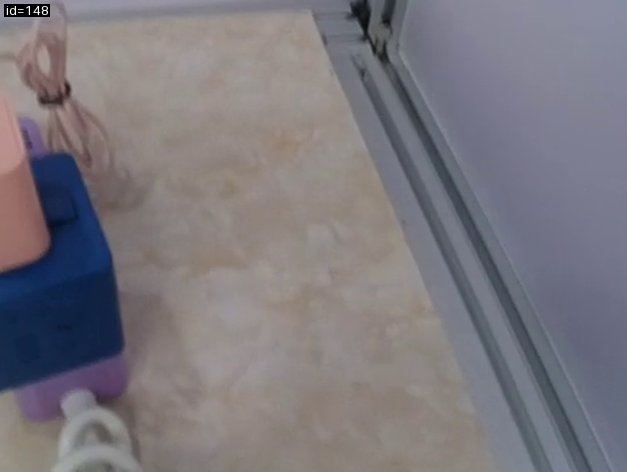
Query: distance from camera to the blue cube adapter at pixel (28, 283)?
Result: 22.8 centimetres.
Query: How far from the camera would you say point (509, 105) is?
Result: 42.2 centimetres.
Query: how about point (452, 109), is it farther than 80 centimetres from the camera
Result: No.
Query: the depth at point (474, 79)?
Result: 46.1 centimetres.
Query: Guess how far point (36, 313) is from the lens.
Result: 23.6 centimetres.
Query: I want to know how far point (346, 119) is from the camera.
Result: 43.8 centimetres.
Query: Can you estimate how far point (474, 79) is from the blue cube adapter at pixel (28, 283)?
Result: 32.6 centimetres.
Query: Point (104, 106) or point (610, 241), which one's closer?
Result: Point (610, 241).
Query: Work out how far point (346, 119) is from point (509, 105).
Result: 9.8 centimetres.
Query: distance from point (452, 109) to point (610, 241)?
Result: 17.9 centimetres.
